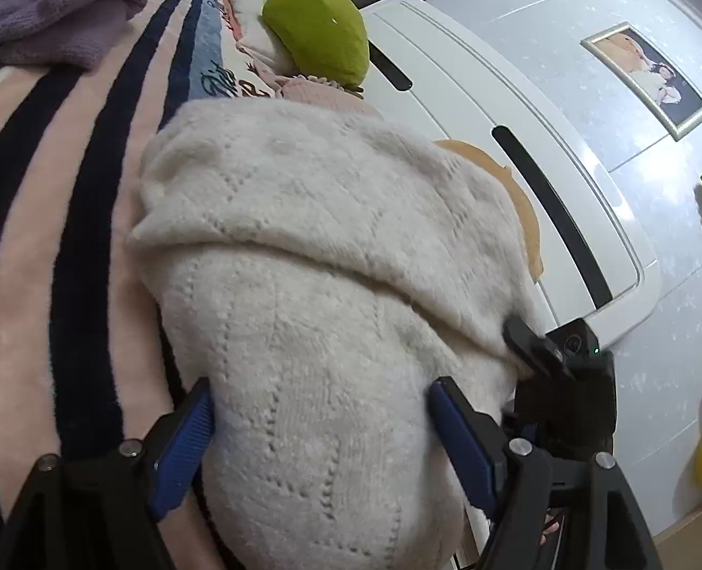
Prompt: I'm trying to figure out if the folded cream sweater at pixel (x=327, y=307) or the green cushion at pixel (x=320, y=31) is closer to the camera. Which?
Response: the folded cream sweater

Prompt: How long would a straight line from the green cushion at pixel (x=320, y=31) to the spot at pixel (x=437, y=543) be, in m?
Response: 0.882m

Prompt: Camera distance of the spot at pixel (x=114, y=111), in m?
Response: 0.192m

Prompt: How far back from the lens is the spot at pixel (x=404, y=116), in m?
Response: 0.902m

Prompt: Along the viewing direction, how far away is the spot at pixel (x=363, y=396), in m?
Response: 0.099m

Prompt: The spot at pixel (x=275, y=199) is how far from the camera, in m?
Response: 0.119m

